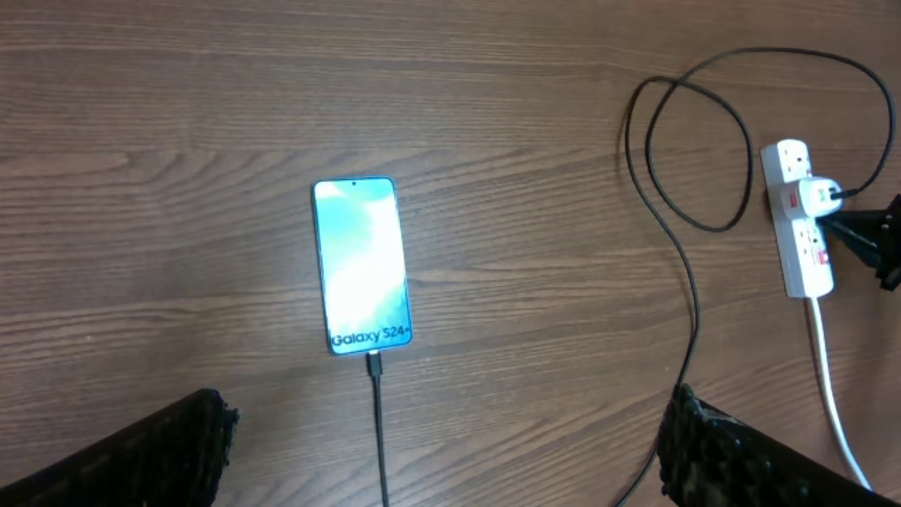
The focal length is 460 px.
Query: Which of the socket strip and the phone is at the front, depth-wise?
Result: phone
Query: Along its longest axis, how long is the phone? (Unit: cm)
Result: 15.6
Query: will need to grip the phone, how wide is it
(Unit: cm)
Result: 7.5
